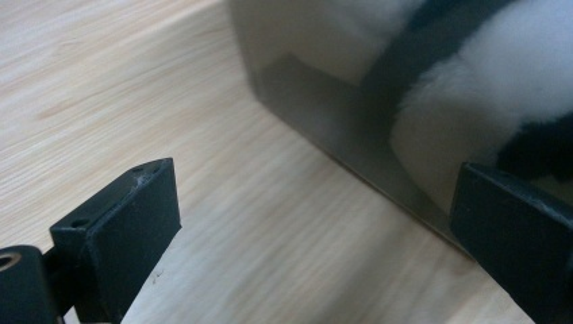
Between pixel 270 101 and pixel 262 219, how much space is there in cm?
7.1

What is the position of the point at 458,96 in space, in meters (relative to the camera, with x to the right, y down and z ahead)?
(0.050, -0.019, 0.085)

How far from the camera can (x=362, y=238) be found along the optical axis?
0.138 metres

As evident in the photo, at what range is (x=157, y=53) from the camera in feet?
0.697

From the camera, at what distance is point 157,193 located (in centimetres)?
8.1

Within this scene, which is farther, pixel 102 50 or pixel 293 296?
pixel 102 50

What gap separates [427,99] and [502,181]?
34mm

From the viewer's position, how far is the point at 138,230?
0.073m

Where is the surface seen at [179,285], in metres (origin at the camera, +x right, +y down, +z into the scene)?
(-0.047, 0.054, 0.127)

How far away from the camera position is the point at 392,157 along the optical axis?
128 mm

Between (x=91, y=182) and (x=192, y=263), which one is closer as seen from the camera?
(x=192, y=263)

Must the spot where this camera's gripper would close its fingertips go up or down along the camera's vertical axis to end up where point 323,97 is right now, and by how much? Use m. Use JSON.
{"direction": "up", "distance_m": 0.037}

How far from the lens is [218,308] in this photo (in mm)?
122

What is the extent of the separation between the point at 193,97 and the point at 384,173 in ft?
0.411

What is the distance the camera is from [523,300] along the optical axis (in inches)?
2.77

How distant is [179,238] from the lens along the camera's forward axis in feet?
0.454

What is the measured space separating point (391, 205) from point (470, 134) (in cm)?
6.6

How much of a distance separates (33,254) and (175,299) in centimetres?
8.0

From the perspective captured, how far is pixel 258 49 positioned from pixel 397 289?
132mm

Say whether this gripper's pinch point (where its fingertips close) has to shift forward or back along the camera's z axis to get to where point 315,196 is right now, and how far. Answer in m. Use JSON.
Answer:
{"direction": "forward", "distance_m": 0.036}

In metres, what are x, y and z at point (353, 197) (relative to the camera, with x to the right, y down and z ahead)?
(0.034, 0.018, 0.149)

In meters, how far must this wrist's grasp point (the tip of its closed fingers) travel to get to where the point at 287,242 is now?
0.039

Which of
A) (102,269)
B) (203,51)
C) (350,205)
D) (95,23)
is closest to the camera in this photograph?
(102,269)

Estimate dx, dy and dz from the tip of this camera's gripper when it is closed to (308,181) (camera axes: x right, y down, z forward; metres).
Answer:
(0.002, 0.003, 0.041)

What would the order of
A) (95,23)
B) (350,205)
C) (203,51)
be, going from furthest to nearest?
(95,23), (203,51), (350,205)

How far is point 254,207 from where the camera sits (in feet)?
0.481
